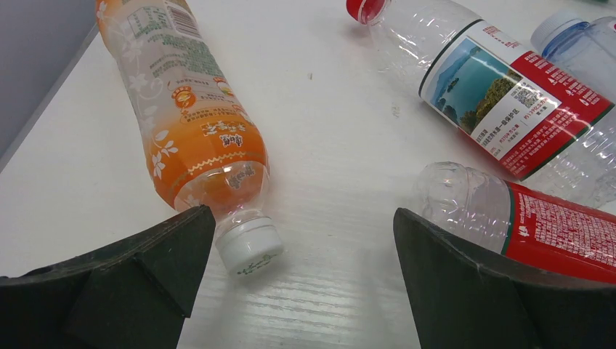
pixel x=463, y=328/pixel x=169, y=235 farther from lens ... Pixel x=169, y=235
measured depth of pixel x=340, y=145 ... 229 mm
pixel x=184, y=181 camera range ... 146 mm
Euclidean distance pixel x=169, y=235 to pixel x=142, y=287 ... 20 mm
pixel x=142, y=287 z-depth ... 89 mm
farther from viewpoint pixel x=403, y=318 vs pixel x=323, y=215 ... Pixel x=323, y=215
